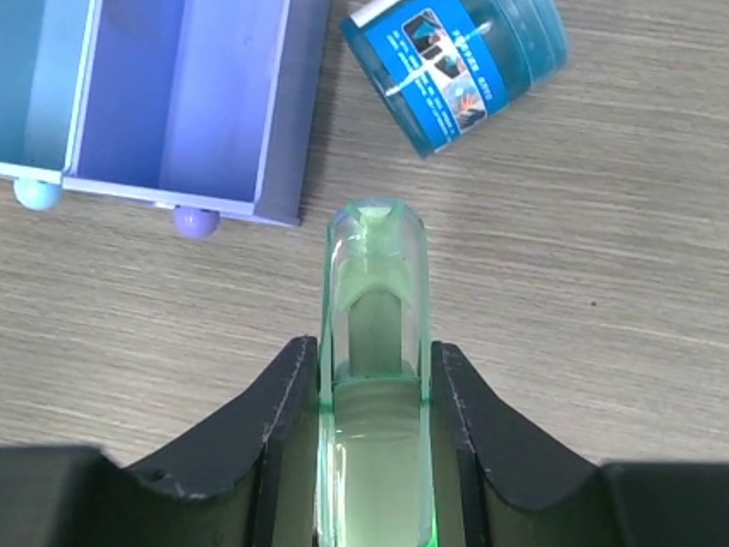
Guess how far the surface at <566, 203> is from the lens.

298 mm

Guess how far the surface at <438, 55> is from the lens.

244 mm

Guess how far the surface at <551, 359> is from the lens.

298 mm

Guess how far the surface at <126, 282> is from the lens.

333 mm

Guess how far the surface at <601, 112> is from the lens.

295 mm

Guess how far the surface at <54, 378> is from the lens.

339 mm

